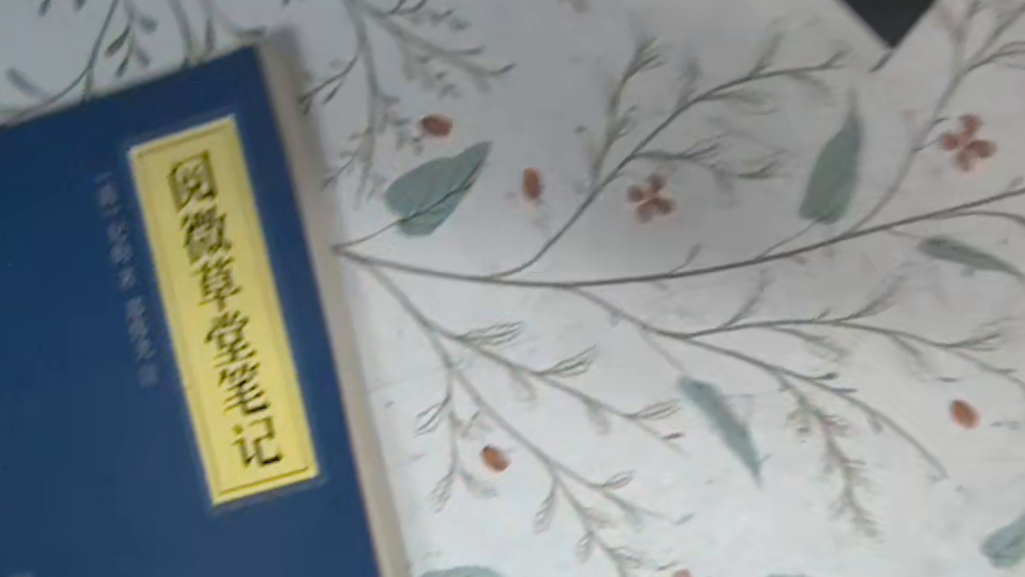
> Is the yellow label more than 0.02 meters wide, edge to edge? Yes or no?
yes
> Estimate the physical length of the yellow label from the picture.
0.092 meters, roughly.
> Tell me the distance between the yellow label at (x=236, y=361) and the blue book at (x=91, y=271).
0.046 meters or so.
